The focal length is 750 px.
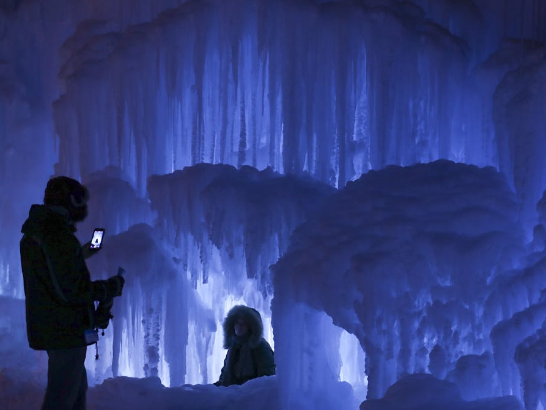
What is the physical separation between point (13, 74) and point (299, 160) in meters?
7.48

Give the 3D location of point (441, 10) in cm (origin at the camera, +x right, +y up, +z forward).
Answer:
(227, 261, 1005)

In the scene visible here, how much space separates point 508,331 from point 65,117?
25.9 feet

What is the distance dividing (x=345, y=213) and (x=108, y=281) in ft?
9.79

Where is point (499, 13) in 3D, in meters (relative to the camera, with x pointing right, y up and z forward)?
(3.17, 2.68, 10.43)

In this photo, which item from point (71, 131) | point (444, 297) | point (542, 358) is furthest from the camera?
point (71, 131)

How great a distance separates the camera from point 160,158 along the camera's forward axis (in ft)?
35.3

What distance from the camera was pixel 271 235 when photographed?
29.2ft

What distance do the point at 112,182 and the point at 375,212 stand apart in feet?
15.3

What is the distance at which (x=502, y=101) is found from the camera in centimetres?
830

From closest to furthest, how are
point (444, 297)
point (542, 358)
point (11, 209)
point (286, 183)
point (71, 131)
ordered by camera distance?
point (542, 358)
point (444, 297)
point (286, 183)
point (71, 131)
point (11, 209)

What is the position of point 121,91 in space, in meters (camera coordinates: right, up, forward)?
(-2.17, 1.63, 10.88)

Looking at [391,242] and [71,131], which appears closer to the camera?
[391,242]

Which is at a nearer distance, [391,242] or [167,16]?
[391,242]

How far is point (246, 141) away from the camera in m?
10.0

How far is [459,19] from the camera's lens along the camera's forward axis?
10.1 metres

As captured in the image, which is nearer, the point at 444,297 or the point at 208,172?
the point at 444,297

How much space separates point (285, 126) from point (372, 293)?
3363 millimetres

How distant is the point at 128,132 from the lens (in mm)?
11081

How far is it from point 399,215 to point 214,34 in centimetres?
421

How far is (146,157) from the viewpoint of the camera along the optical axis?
1094 cm

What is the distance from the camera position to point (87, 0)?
42.5 feet

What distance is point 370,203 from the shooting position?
7.50m
